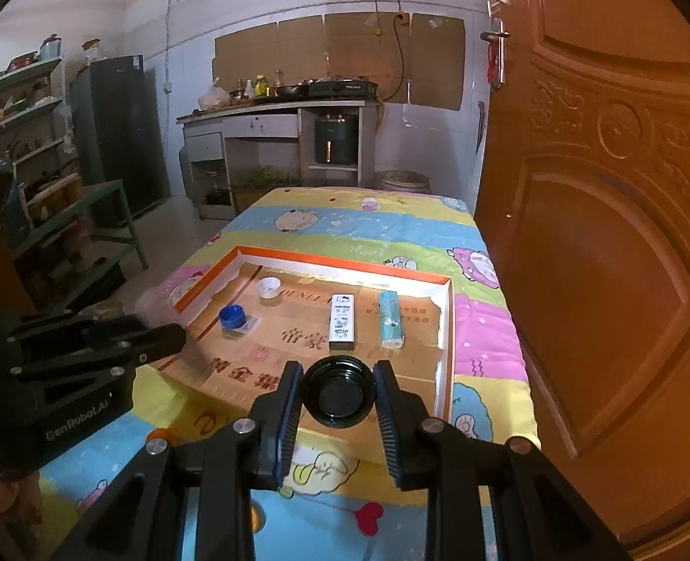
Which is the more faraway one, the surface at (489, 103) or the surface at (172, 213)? the surface at (172, 213)
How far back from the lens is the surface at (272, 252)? I'd say 0.40 m.
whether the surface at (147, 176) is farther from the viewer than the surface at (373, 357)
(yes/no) yes
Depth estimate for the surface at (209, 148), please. Maybe 1.56 m.
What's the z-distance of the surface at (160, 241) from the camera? Looks like 1.70 m.
